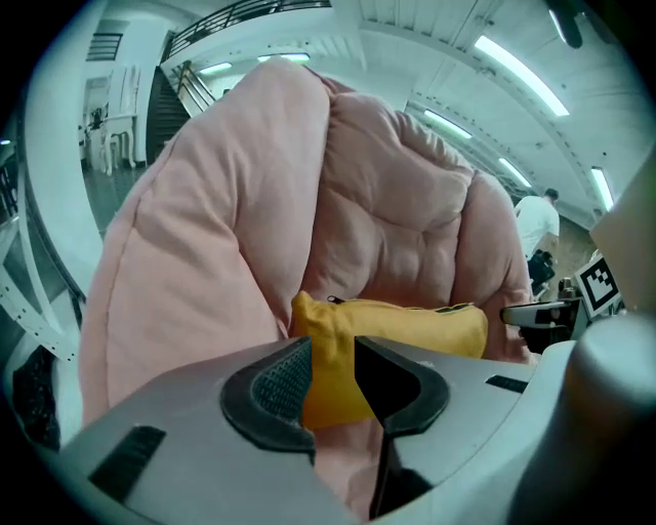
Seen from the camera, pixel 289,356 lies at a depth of 71 mm.
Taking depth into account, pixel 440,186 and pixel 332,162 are 203 mm apart.
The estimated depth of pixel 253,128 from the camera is 96 mm.
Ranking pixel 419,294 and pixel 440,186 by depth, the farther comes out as pixel 419,294.
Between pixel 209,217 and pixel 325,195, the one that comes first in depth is pixel 209,217.
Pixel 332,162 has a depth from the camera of 201 mm.
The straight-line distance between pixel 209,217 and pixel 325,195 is 162 mm.
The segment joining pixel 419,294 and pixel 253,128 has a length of 360 mm.
